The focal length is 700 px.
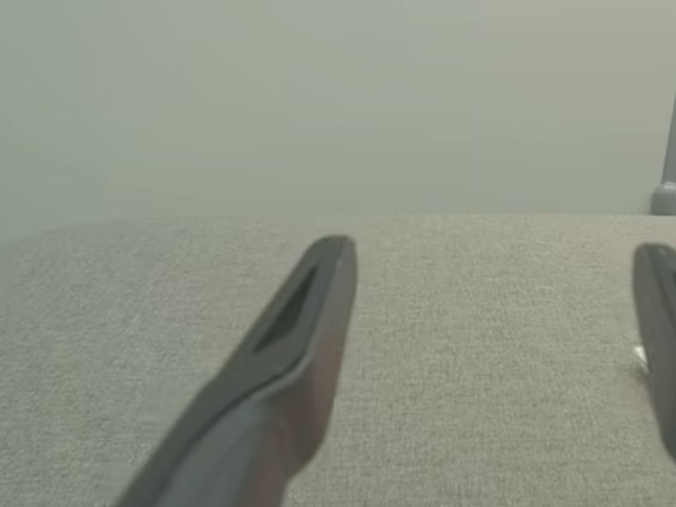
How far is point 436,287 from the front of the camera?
1.294 ft

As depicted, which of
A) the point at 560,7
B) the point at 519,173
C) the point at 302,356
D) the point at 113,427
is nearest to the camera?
the point at 302,356

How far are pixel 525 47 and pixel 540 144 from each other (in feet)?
0.40

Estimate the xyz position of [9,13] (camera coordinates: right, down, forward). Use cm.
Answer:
(-34.9, -26.1, 81.3)

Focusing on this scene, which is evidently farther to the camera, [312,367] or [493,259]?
[493,259]

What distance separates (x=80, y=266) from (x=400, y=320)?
21.1 centimetres

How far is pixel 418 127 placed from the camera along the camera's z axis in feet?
2.71

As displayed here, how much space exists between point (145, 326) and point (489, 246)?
0.678 feet

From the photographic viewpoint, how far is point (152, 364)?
0.35m

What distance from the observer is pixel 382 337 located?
0.35m

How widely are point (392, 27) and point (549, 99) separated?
202 mm

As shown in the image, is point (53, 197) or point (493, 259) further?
point (53, 197)

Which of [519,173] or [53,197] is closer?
[519,173]

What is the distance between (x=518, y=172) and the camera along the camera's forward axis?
2.761 feet

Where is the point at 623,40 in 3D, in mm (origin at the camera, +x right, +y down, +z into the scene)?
(327, -246, 751)

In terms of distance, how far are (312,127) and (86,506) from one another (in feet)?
2.00

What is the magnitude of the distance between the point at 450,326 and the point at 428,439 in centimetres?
8.1

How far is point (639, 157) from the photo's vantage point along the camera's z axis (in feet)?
2.68

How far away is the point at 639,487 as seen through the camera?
258 millimetres

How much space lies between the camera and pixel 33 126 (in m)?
0.88

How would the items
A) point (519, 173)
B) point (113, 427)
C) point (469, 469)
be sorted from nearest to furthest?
point (469, 469) → point (113, 427) → point (519, 173)

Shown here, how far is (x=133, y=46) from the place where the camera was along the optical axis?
0.82 m

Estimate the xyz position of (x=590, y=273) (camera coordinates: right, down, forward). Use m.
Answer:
(0.149, 0.012, 0.395)
